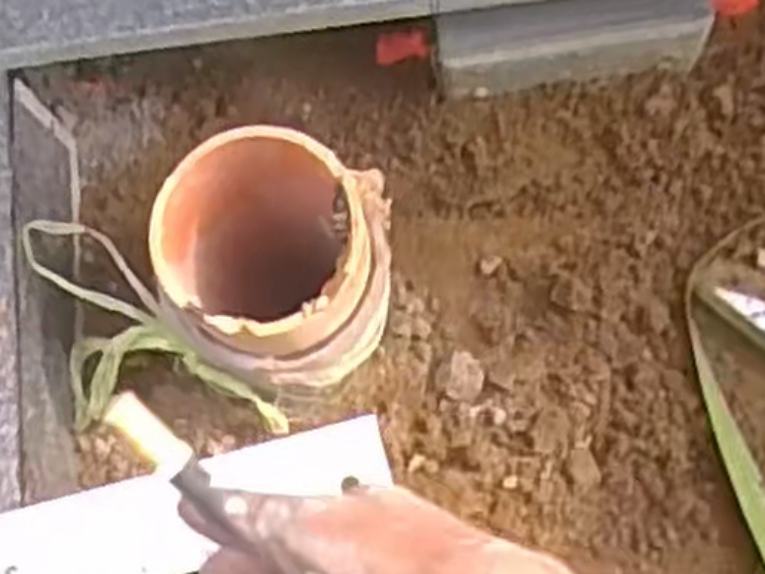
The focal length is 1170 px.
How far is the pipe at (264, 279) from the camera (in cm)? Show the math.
Edges: (269, 124), (269, 387)
Actual size: about 11.3 cm
Apparent size = 387 - 124 = 263 px
Distance = focal length * actual size / apparent size = 1170 * 11.3 / 263 = 50.3 cm
